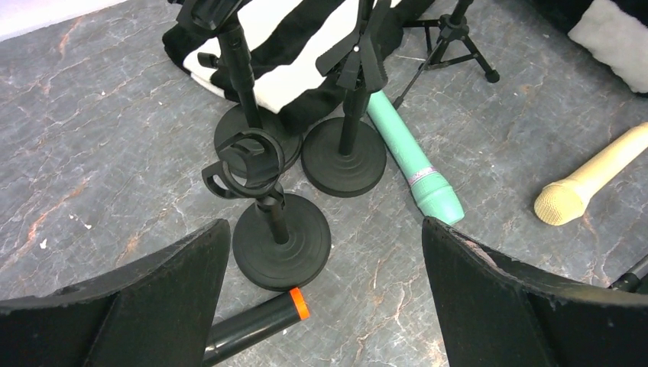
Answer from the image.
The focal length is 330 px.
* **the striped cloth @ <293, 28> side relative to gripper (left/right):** Left
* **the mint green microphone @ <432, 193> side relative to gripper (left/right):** Right
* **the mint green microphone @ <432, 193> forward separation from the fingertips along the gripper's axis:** 15.0 centimetres
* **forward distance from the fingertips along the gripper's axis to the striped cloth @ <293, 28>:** 39.2 centimetres
